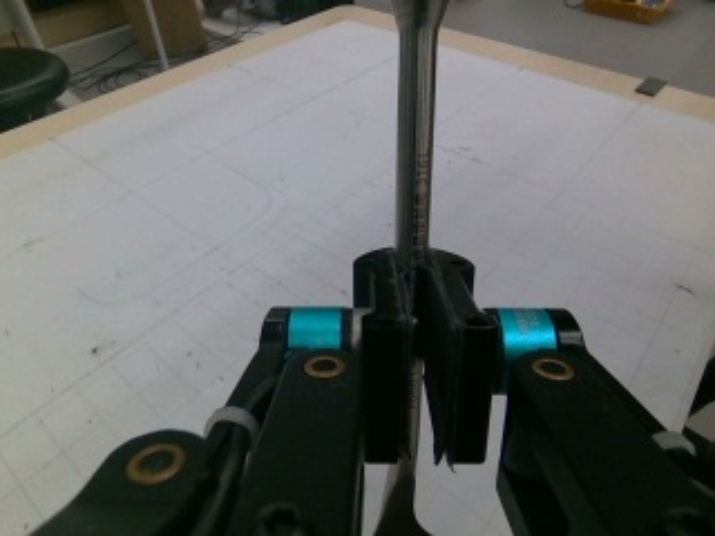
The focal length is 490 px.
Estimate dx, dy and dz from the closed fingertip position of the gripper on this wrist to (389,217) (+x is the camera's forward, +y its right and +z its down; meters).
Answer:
(0.232, 0.012, -0.043)

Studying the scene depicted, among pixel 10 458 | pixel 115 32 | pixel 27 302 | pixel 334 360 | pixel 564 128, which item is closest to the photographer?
pixel 334 360

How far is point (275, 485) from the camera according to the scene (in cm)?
5.0

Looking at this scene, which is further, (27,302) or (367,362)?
(27,302)

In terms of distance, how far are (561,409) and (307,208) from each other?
11.93 inches

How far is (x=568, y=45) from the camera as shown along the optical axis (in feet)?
7.502

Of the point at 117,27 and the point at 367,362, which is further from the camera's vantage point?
the point at 117,27

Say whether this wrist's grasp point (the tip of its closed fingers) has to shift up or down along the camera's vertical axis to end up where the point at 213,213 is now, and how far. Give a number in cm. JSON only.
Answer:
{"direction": "up", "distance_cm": 4.7}

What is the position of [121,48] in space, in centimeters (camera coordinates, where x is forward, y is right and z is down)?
(231.2, -112.7, -105.1)

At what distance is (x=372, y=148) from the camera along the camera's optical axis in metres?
0.411

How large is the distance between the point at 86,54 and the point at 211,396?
256.7 cm

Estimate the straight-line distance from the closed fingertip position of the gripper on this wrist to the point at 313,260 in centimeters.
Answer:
20.5

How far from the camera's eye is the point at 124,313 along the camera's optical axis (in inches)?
11.20

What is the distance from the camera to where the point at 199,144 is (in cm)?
42.0

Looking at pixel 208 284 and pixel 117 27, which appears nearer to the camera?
pixel 208 284

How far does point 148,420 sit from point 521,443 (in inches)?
8.44

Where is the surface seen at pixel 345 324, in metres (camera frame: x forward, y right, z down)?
(0.082, -0.002, 0.010)

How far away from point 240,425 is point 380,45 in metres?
0.587

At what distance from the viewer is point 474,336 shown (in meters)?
0.075

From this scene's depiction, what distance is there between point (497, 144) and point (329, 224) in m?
0.175

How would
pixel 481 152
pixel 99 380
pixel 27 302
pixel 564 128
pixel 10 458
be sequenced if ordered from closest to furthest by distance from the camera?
pixel 10 458
pixel 99 380
pixel 27 302
pixel 481 152
pixel 564 128

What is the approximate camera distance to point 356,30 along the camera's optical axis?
0.613 m

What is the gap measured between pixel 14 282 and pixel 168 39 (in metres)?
2.140

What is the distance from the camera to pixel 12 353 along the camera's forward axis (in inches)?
10.45

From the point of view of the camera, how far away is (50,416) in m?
0.238

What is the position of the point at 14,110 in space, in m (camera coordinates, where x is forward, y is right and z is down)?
(0.997, -0.706, -0.324)

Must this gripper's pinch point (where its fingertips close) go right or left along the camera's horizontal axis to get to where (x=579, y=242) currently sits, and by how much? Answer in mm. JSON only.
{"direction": "right", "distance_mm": 139}
